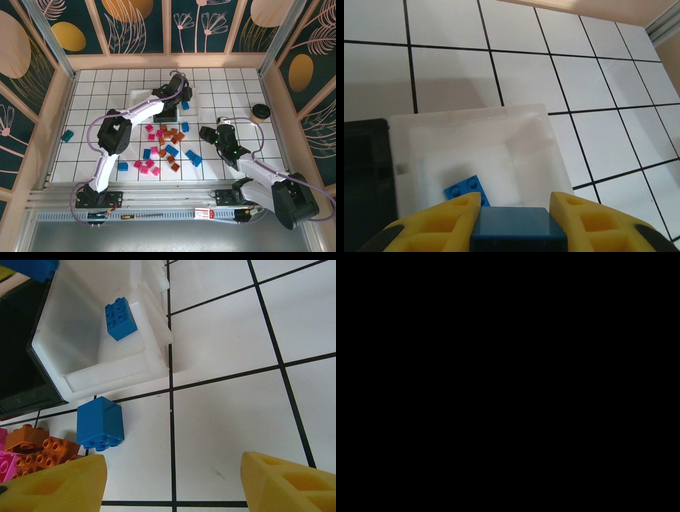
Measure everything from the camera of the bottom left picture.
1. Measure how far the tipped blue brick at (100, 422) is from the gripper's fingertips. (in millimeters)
Close to 113 mm.
